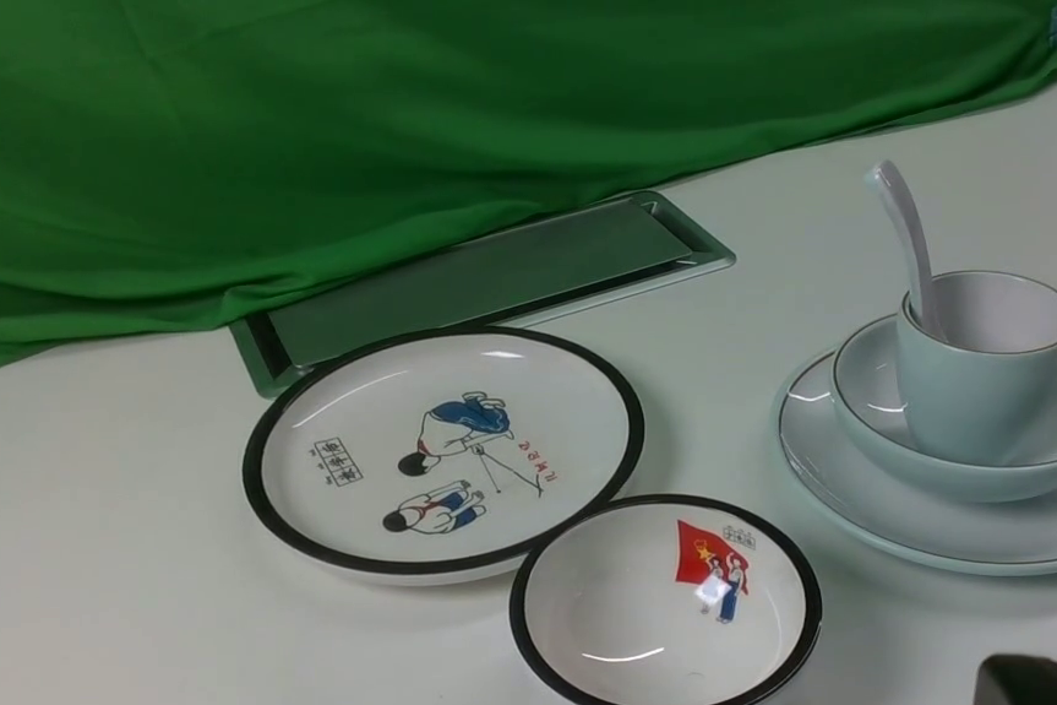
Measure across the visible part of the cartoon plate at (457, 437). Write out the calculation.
Physical size ≈ 19.0 cm
Opposite edges: (243, 481), (642, 434)
Apparent size = √((642 − 243)² + (481 − 434)²) = 402 px
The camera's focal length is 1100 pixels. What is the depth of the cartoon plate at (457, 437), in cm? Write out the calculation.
Distance = focal length × physical size / apparent size = 1100 × 19.0 / 402 = 52.0 cm
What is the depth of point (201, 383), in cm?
62.4
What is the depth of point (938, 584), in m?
0.486
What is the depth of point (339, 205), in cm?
69.6
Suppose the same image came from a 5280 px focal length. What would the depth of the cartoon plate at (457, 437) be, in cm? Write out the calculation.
Distance = focal length × physical size / apparent size = 5280 × 19.0 / 402 = 249.6 cm
